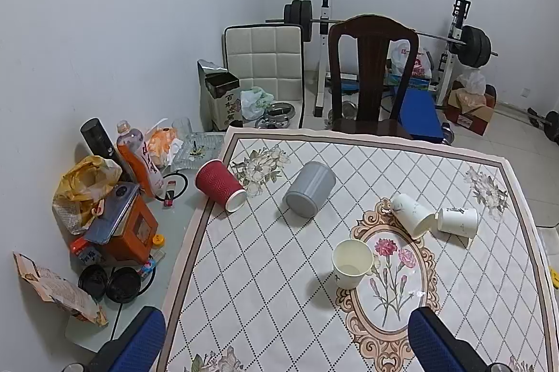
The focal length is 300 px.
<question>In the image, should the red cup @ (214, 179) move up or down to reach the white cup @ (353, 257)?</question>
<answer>Down.</answer>
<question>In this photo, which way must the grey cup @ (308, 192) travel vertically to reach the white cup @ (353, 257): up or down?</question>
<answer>Down.</answer>
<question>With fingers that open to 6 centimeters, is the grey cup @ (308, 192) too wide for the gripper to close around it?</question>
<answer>Yes.</answer>
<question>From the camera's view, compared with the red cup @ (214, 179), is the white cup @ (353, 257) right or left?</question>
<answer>Right.</answer>
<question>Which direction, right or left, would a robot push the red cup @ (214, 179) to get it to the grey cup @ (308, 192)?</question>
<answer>Right.</answer>
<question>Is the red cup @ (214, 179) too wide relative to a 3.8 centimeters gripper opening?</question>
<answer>Yes.</answer>
